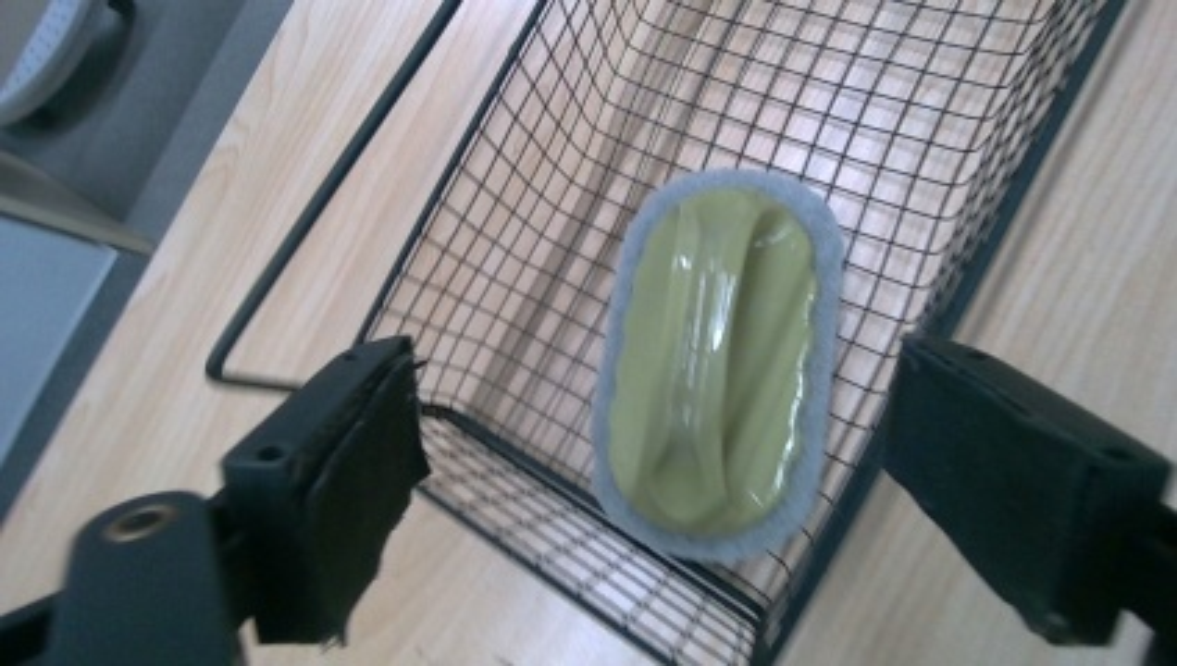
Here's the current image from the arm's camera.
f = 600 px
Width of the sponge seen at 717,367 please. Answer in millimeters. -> Just about 74 millimeters.
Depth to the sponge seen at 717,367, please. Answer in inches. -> 7.3 inches, roughly.
